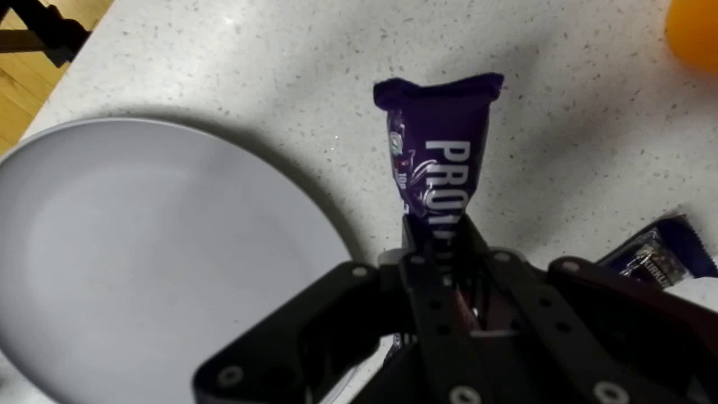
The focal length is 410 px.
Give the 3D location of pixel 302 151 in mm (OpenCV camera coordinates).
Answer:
(-36, -27, 245)

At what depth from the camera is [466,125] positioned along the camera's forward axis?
13.4 centimetres

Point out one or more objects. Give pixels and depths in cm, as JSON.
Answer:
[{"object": "purple wrapped bar", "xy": [440, 120], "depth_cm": 13.3}, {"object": "plate", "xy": [151, 258], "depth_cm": 27.5}, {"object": "counter", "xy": [314, 67], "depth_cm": 22.6}]

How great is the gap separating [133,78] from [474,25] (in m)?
0.190

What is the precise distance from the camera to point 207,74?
0.753ft

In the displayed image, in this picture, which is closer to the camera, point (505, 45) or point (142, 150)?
point (505, 45)

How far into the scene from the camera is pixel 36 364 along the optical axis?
0.991 feet

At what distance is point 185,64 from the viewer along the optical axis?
0.747 feet

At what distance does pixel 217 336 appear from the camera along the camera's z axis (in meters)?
0.297

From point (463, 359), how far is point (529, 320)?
0.021 metres

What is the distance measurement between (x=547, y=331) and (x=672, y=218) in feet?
0.714

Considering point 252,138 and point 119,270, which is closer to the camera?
point 252,138

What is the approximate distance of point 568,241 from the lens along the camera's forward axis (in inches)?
10.32

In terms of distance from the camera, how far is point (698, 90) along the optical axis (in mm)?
223

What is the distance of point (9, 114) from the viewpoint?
1.146m

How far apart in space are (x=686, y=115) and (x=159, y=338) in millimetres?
369

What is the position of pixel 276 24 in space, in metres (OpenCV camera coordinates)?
(-0.046, -0.092, 0.218)
